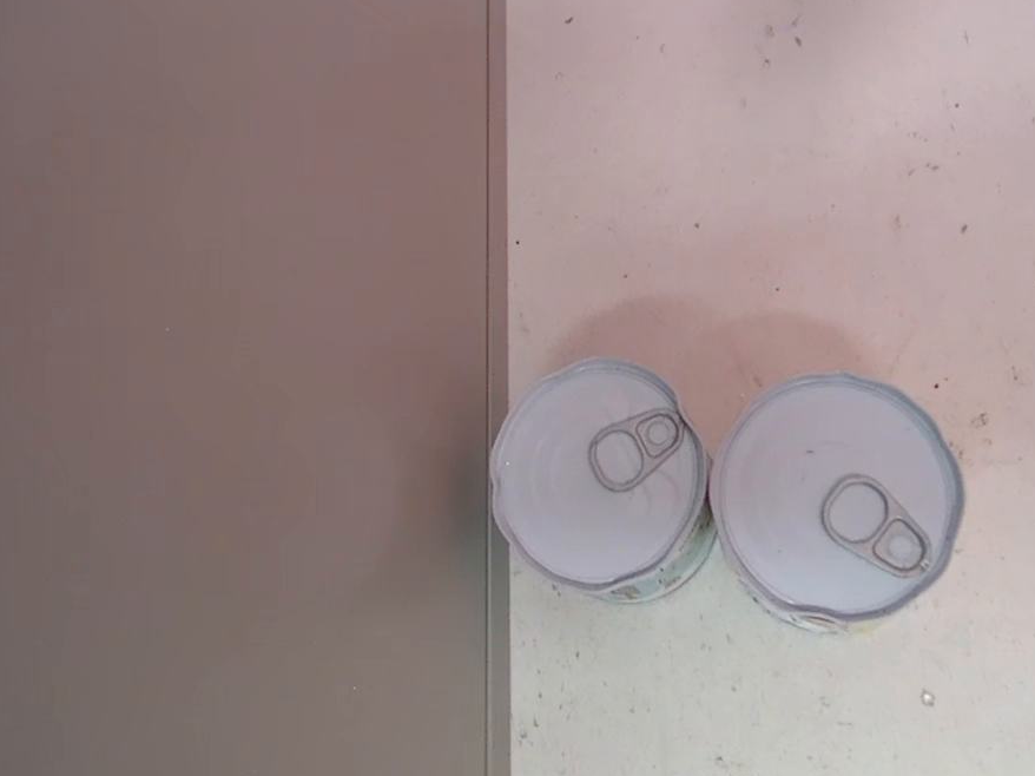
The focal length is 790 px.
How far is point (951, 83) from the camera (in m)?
0.342
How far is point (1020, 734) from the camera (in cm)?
26.7
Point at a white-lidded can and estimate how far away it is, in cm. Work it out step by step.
Location: (834, 478)
Edge pixels: (727, 559), (942, 438)
Size in pixels = √((942 − 727)² + (559 − 438)²) = 247 px
Real size ≈ 7.5 cm
Depth = focal length × real size / size in pixels = 790 × 7.5 / 247 = 24.0 cm
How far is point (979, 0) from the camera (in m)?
0.350
